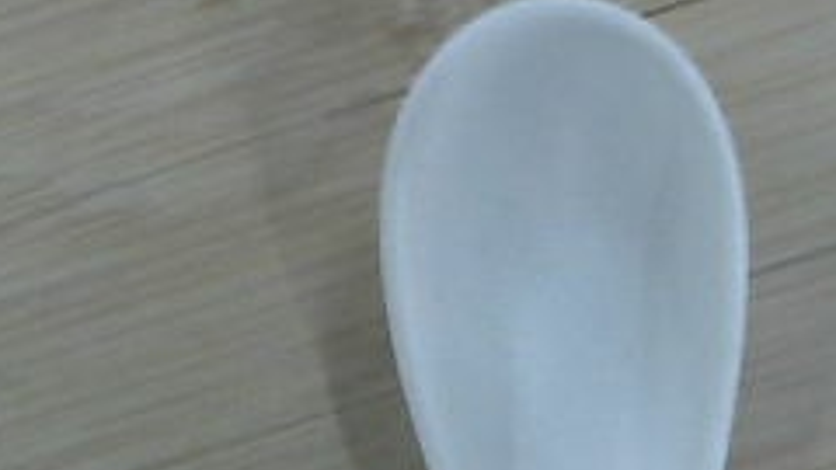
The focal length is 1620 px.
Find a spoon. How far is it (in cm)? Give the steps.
Position in the image: (566, 217)
Opposite edges: (416, 428), (729, 428)
Apparent span = 729 - 416 = 313 px
Real span ≈ 3.2 cm
Distance = focal length · real span / apparent span = 1620 · 3.2 / 313 = 16.6 cm
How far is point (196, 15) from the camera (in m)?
0.18
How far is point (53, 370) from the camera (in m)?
0.17
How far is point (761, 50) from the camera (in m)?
0.18
